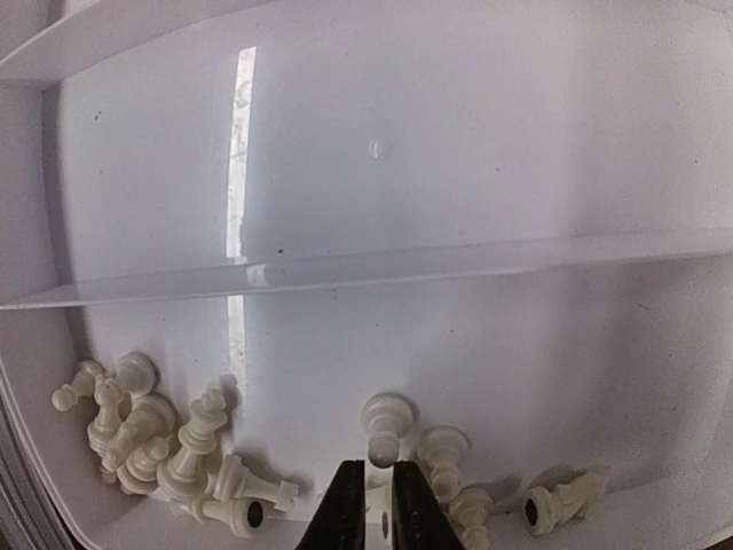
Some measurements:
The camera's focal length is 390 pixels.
Query: Could you tell me how far to the left or right the white plastic tray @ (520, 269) is from the fingers?
Result: Right: 1.5 inches.
Query: How far forward, along the gripper's axis, is the white plastic tray from the tips of the jaws?
Result: Approximately 1.1 inches.
Query: Using the camera on the wrist, should the hand be nudged up or down to point right at the white plastic tray?
Result: Up.
